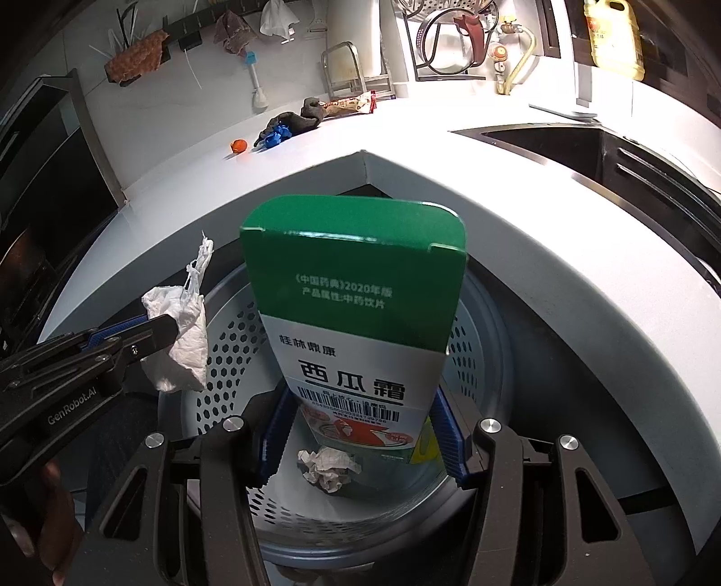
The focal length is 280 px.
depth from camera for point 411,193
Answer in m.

Roughly 0.191 m.

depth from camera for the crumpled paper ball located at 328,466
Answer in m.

Roughly 0.290 m.

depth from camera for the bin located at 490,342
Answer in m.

Roughly 0.153 m.

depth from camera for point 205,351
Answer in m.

Roughly 0.150 m.

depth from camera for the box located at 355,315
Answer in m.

Roughly 0.063 m.

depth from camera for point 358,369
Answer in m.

Roughly 0.076 m.

